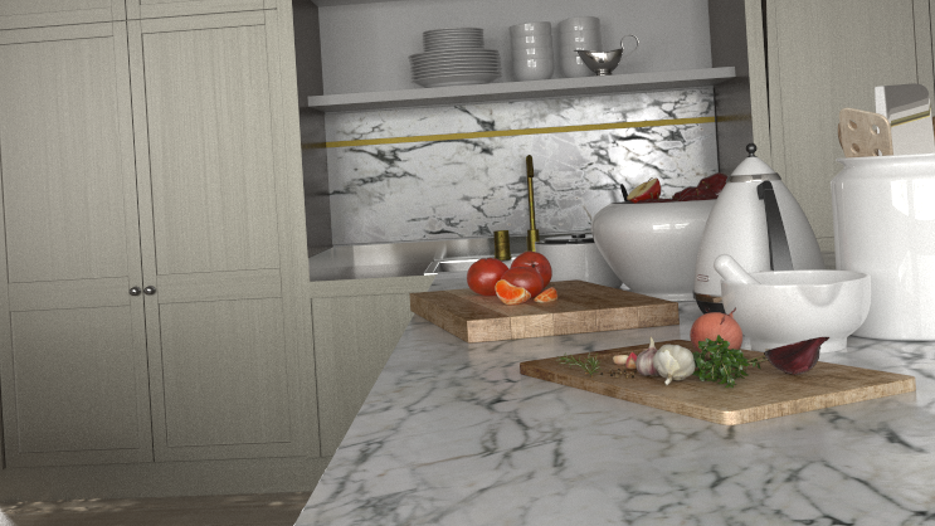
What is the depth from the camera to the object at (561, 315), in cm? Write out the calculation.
Edges: (427, 320), (672, 301)
Actual span across the line of sight ≈ 36.5 cm
Span in the image = √((672 - 427)² + (320 - 301)²) = 246 px
Focal length ≈ 1120 px
Depth = focal length · actual span / span in the image = 1120 · 36.5 / 246 = 166.2 cm
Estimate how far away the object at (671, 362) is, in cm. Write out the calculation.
Edges: (653, 364), (695, 364)
Actual span across the line of sight ≈ 3.9 cm
Span in the image = 695 - 653 = 42 px
Depth = focal length · actual span / span in the image = 1120 · 3.9 / 42 = 104.0 cm
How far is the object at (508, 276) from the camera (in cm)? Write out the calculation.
Edges: (468, 285), (551, 270)
Actual span across the line of sight ≈ 12.6 cm
Span in the image = √((551 - 468)² + (285 - 270)²) = 84 px
Depth = focal length · actual span / span in the image = 1120 · 12.6 / 84 = 168.0 cm
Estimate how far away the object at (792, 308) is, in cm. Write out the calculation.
Edges: (722, 295), (868, 314)
Actual span across the line of sight ≈ 16.7 cm
Span in the image = √((868 - 722)² + (314 - 295)²) = 147 px
Depth = focal length · actual span / span in the image = 1120 · 16.7 / 147 = 127.2 cm
